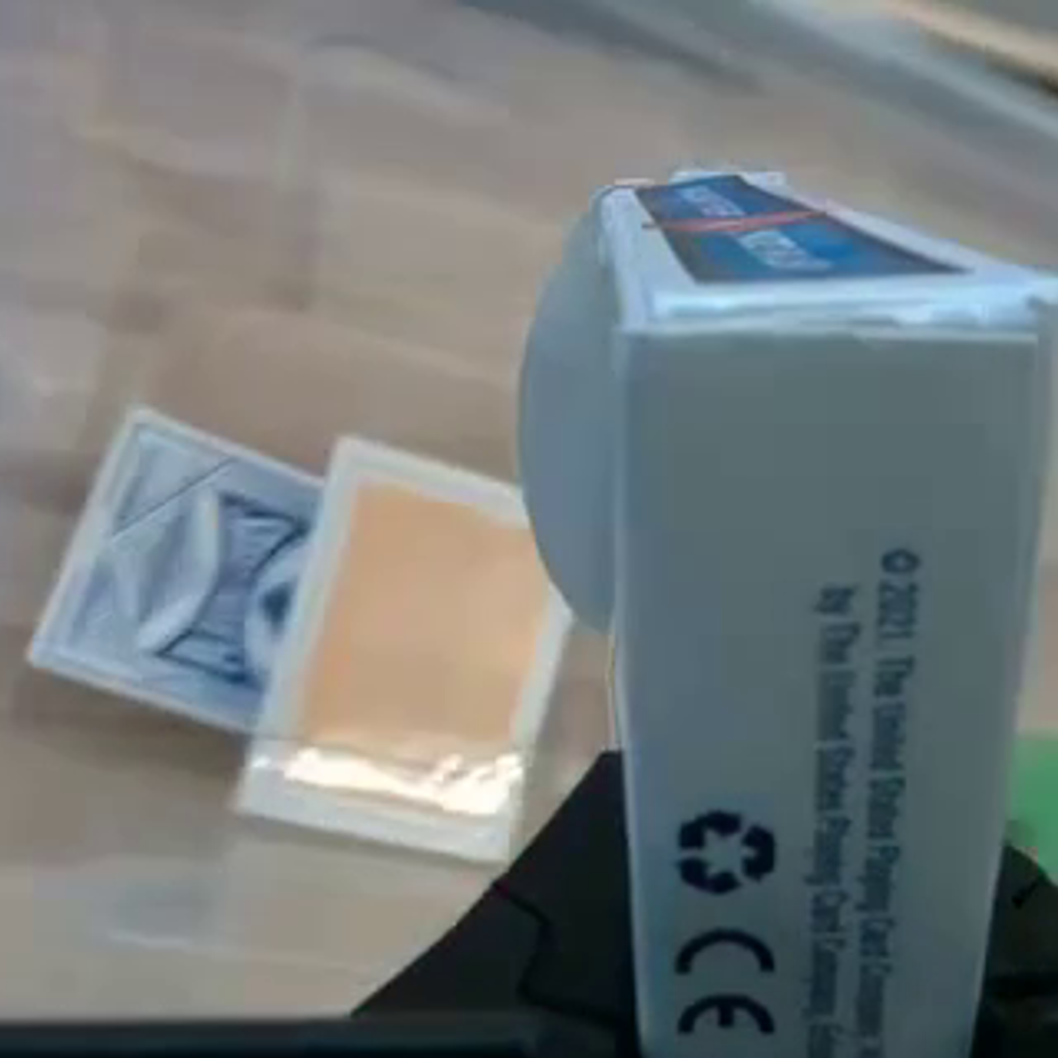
The white card pack @ (186, 560) measures 2.2 in across.
